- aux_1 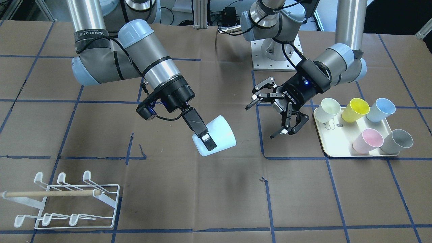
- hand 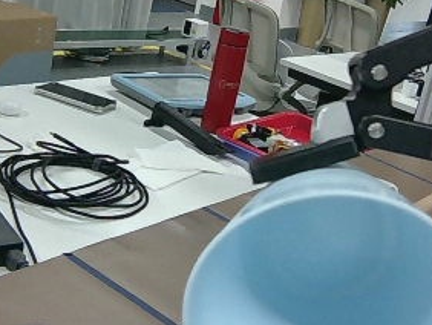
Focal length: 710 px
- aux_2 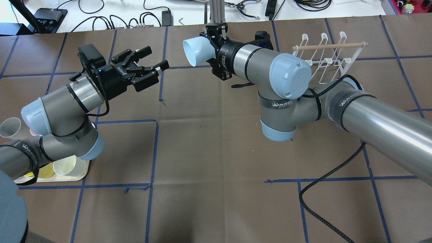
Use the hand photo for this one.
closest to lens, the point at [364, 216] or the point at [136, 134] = point at [364, 216]
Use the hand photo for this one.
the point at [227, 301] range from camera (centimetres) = 22.0
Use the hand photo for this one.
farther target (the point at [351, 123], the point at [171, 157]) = point at [171, 157]
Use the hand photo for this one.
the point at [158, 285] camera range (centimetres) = 76.8
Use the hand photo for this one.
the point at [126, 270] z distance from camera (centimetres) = 78.3
